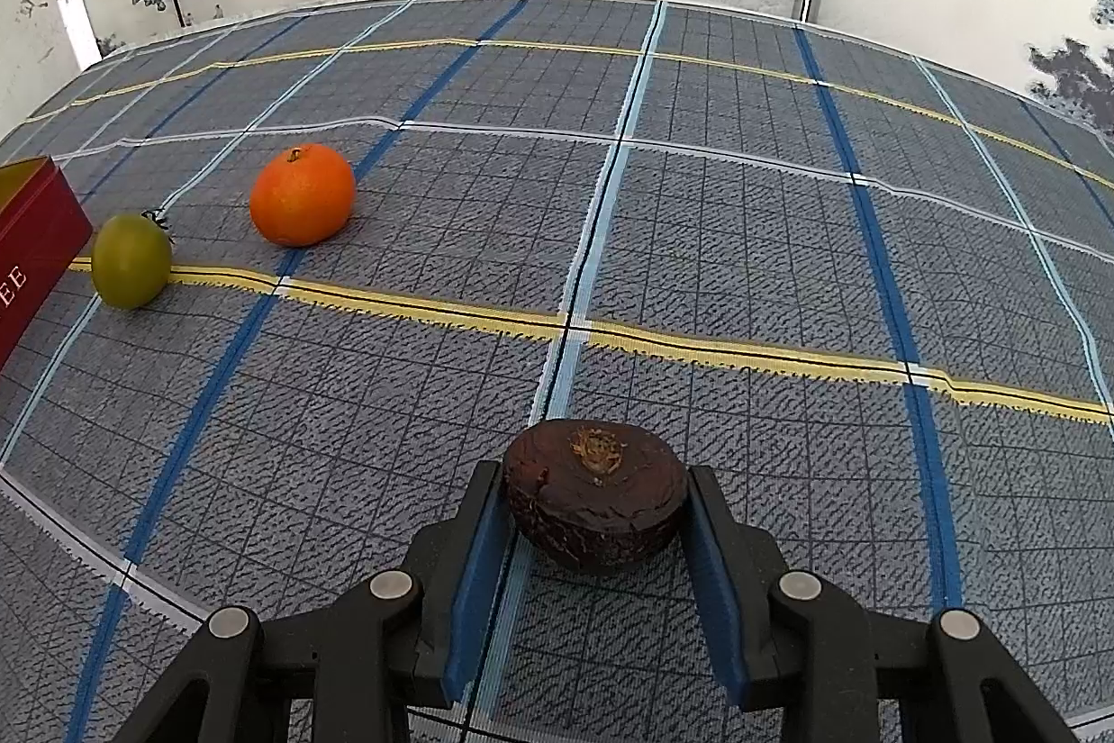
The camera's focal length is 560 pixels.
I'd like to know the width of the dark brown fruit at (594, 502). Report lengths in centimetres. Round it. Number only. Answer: 4
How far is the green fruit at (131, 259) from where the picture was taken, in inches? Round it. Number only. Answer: 6
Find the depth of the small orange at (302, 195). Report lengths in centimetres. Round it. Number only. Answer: 17
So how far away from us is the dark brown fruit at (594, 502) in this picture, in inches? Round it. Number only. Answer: 4
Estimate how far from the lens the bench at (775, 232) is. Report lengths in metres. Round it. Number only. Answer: 0.19
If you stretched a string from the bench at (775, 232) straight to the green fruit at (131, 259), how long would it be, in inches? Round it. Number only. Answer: 9
